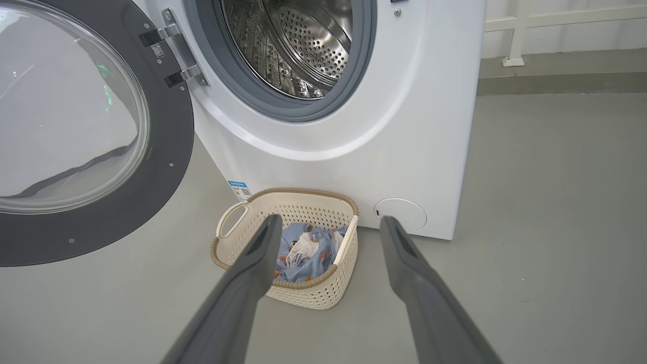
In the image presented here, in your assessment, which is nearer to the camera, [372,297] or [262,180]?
[372,297]

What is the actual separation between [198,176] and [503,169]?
40.51 inches

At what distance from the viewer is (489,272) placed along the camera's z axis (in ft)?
1.480

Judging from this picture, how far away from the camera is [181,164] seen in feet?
1.593

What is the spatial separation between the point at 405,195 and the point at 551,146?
52.3 centimetres

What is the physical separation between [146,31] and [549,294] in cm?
79.6

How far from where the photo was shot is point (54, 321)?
24.00 inches

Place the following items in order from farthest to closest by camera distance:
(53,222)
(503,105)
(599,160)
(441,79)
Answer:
(503,105)
(599,160)
(53,222)
(441,79)

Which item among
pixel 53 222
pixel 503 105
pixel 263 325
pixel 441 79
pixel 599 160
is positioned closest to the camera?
pixel 441 79

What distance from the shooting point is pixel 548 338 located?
0.354 meters

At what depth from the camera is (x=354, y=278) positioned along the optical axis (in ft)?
1.661

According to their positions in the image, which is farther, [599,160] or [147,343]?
[599,160]

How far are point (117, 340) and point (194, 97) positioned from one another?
0.559 meters

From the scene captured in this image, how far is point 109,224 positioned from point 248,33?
1.486 feet

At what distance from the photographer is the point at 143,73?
403mm

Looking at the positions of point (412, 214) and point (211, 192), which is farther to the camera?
point (211, 192)

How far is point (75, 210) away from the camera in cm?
38.4

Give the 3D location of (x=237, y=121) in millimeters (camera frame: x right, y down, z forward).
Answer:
(-179, -123, 534)

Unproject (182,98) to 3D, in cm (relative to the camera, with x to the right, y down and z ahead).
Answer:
(-25.8, -15.0, 46.3)

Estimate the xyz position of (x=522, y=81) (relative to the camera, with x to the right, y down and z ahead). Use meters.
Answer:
(0.697, -0.338, 0.840)

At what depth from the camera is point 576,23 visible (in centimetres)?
75.6

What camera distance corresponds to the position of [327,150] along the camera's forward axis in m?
0.482

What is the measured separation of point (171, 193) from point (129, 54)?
245 mm
